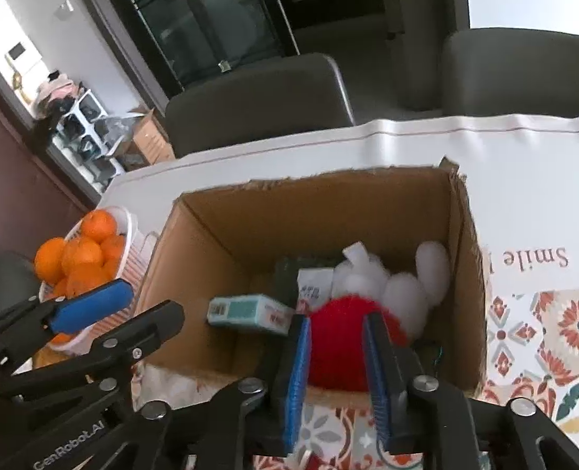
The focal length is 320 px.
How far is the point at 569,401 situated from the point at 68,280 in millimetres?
582

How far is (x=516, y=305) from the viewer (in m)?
0.256

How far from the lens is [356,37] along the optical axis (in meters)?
2.307

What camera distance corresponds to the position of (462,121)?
0.419m

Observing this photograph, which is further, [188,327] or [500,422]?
[188,327]

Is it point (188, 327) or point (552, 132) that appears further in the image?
point (552, 132)

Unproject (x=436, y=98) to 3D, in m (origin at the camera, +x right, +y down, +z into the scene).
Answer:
(0.737, -0.716, 1.442)

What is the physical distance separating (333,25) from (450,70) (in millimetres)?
2811

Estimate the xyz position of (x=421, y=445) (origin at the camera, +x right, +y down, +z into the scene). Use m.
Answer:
(0.028, 0.049, 0.058)

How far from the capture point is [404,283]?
25.2 centimetres

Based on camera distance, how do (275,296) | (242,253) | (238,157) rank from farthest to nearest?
(238,157) → (242,253) → (275,296)

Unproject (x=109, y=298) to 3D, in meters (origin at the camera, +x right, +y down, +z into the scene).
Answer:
(-0.111, 0.037, 0.173)

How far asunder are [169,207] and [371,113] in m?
1.366

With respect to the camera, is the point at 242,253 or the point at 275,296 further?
the point at 242,253

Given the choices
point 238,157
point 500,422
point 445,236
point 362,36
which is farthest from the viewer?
point 362,36

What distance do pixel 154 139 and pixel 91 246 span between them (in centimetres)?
143.1

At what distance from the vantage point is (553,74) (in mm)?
358

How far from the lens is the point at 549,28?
0.754 m

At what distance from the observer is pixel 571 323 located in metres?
0.219

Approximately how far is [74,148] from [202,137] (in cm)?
154.4

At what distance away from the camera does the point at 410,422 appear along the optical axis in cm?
6.2

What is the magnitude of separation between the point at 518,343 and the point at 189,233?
33.0 cm

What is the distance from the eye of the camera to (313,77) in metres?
0.475
